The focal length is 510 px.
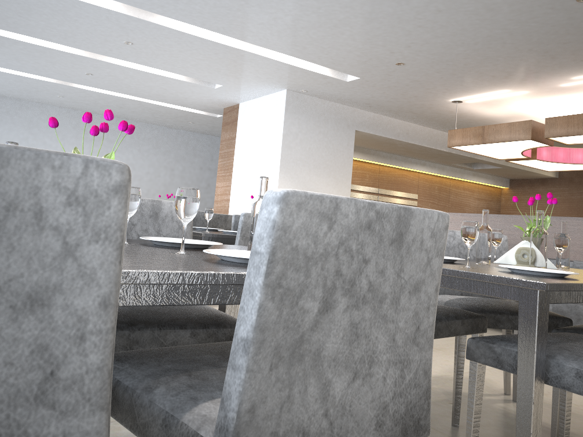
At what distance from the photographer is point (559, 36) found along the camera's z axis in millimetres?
4215

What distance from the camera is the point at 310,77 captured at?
6057 mm

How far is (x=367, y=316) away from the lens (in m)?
0.77

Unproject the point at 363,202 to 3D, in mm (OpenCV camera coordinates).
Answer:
(102, -23, 721)

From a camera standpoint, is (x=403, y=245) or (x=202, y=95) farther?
(x=202, y=95)

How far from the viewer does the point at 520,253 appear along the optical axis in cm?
178

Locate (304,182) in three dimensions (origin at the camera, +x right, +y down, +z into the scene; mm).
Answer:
(180, -494, 6902)

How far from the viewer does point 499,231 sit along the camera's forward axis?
2092 mm

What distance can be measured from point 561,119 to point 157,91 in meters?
5.31

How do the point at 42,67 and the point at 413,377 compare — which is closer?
the point at 413,377

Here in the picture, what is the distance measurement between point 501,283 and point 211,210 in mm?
1990

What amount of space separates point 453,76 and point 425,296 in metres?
5.23

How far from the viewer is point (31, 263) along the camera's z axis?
437 mm

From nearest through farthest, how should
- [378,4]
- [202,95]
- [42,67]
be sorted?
[378,4], [42,67], [202,95]

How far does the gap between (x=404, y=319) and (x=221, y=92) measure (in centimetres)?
674

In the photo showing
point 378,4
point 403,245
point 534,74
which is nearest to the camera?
point 403,245

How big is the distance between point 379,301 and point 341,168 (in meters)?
6.56

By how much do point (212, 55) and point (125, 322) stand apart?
476 centimetres

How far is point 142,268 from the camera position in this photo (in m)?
0.74

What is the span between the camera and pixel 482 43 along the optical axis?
451 centimetres

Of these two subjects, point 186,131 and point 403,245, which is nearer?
point 403,245

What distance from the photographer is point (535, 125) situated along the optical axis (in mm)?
5688

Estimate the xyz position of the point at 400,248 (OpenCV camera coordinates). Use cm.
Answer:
(17, 4, 79)
